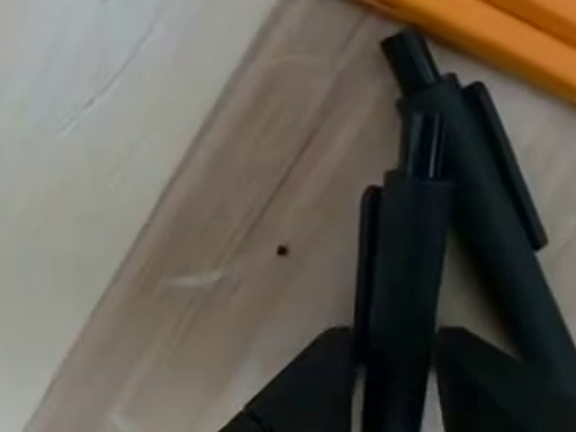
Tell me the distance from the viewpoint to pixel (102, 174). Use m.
About 0.087m
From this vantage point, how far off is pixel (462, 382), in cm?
About 8.5cm
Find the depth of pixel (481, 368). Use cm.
About 8.4cm
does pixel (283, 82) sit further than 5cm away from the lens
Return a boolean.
True
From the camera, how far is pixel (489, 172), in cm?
About 8.6cm
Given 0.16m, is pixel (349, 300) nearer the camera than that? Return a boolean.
True
